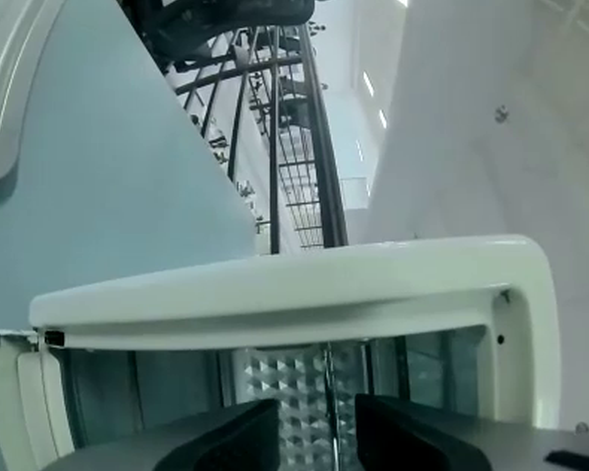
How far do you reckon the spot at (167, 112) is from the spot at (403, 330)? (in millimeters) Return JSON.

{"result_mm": 374}

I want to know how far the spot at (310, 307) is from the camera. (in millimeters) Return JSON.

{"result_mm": 61}

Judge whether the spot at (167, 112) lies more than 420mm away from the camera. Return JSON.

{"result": false}

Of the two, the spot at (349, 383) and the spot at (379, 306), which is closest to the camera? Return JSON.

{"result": "spot at (379, 306)"}

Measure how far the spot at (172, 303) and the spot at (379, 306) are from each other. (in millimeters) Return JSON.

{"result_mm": 66}

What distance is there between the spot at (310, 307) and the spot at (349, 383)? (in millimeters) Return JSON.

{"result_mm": 260}

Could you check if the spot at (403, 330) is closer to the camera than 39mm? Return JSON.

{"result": false}

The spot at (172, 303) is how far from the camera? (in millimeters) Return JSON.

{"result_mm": 68}

